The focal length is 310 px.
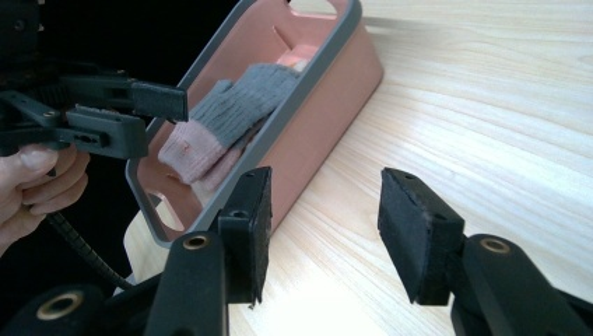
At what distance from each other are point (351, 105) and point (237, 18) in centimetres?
19.2

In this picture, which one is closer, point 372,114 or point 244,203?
point 244,203

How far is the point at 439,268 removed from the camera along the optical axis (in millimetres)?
73

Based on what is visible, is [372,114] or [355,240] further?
[372,114]

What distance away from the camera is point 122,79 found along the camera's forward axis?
0.221 m

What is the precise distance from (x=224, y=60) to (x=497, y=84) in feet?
0.961

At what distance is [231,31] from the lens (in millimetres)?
371

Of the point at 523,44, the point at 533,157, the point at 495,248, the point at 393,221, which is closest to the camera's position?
the point at 495,248

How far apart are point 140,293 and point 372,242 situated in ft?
0.662

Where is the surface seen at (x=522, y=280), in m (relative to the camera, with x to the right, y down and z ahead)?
(0.042, 0.021, 0.056)

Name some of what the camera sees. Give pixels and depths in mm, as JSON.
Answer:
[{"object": "grey-and-pink mitten", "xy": [224, 119], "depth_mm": 304}]

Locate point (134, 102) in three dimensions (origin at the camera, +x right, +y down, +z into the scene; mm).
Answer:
(-118, -48, 222)

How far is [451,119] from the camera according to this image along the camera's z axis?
0.244 metres

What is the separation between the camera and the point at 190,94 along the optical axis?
1.218ft

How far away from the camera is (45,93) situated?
0.205 m

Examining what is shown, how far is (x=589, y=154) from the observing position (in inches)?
7.23

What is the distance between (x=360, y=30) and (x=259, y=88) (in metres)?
0.118

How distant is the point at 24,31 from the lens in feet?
0.669
